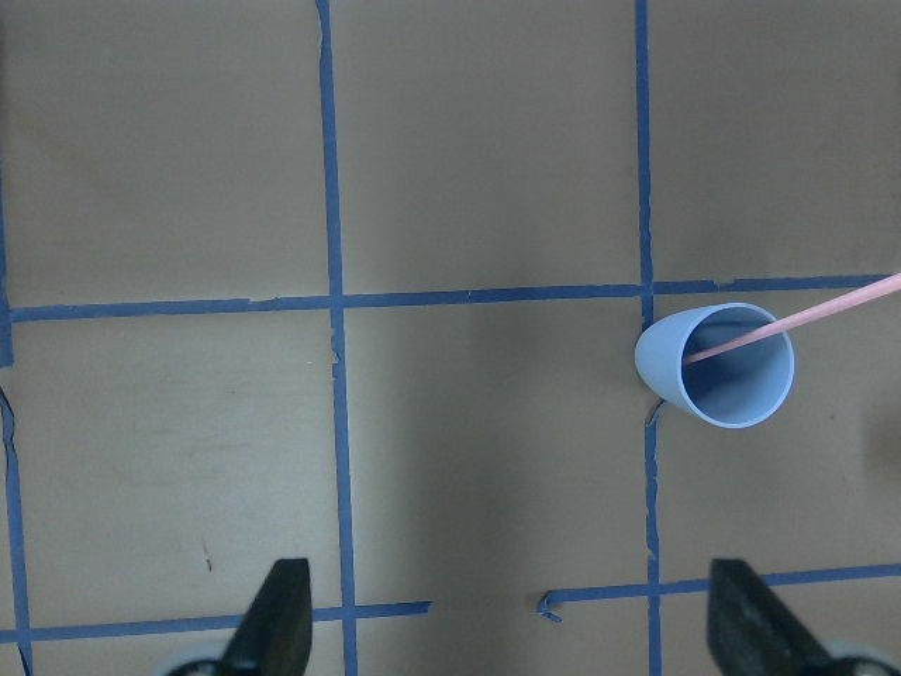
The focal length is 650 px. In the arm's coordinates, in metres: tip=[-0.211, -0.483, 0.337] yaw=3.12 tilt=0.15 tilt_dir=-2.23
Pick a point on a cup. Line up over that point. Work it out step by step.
Cup: pixel (736, 387)
Where the gripper would land: (434, 420)
Offset right in the picture: about 0.208 m
Offset up in the picture: about 0.022 m
Picture right, in the arm's axes = (cos(yaw), sin(yaw)) = (cos(3.12), sin(3.12)) = (-1.000, 0.022)
Picture up, in the arm's axes = (-sin(yaw), cos(yaw)) = (-0.022, -1.000)
Move = offset right * picture right + offset up * picture up = 0.208 * (-1.000, 0.022) + 0.022 * (-0.022, -1.000) = (-0.208, -0.017) m
New position = tip + move = (-0.211, -0.483) + (-0.208, -0.017) = (-0.419, -0.500) m
Distance to move = sqrt((-0.208)^2 + (-0.017)^2) = 0.209 m
Lined up to begin with (within 0.02 m)? 0.209 >= 0.02, so no
